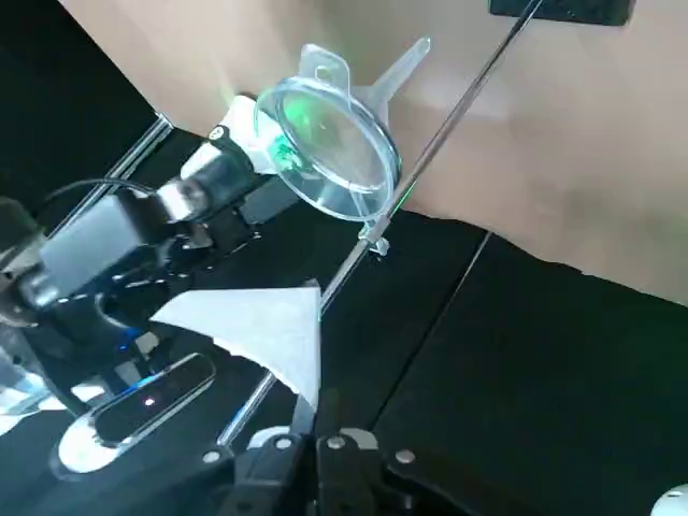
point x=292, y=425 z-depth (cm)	12.0
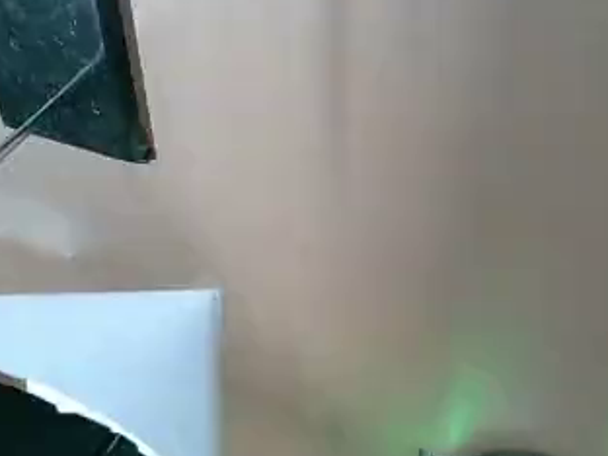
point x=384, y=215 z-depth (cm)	51.4
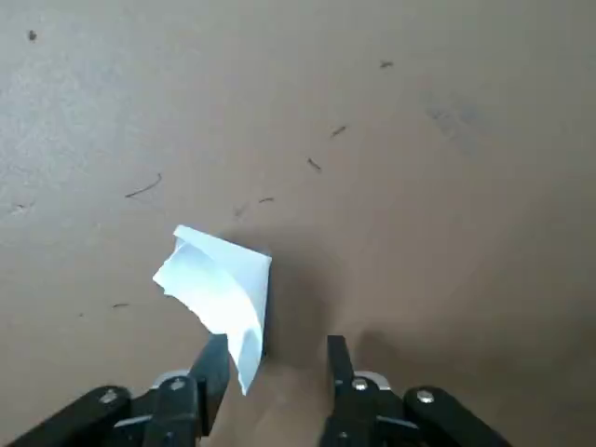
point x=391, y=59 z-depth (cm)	16.4
